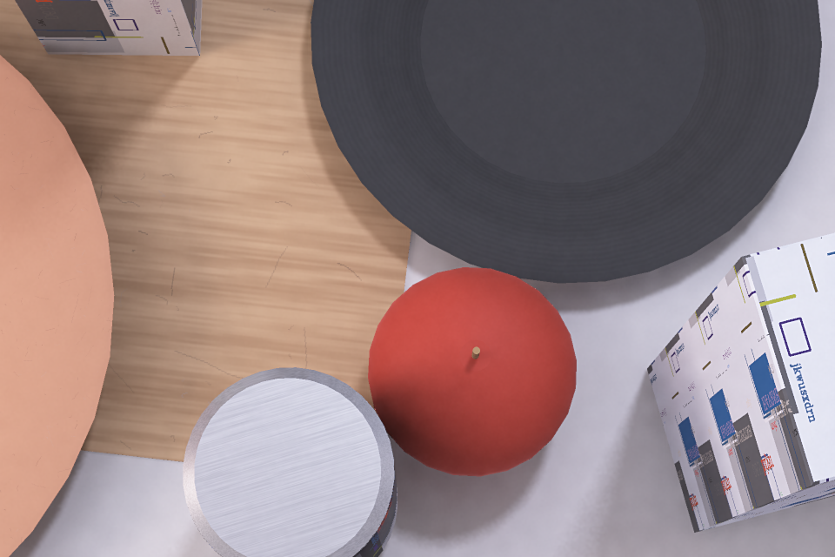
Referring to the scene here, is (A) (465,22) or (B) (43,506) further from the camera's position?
(A) (465,22)

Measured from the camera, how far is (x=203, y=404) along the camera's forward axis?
0.662 meters

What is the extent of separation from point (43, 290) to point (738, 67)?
0.283 meters

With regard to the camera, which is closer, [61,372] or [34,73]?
[61,372]

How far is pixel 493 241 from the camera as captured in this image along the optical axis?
2.165 ft

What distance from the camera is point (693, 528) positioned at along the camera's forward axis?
0.651 m

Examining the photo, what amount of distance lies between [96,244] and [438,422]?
0.501 feet

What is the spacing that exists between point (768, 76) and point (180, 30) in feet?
0.752

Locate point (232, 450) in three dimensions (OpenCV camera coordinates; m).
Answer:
(-0.057, 0.053, 0.536)

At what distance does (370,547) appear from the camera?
0.564 m

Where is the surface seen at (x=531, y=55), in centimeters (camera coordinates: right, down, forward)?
(4.5, -8.9, 68.7)

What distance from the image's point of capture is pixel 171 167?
681 mm

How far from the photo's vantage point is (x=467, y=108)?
2.239ft

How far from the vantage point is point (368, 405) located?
543mm

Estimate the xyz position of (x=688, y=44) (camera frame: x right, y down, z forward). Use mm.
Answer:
(108, -93, 688)

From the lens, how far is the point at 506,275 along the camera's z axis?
2.039ft

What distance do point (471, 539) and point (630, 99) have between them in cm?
18.3

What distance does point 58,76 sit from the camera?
689mm

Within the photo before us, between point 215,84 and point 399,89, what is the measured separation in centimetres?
7.4

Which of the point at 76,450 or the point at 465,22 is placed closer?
the point at 76,450

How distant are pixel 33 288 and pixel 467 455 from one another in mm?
182
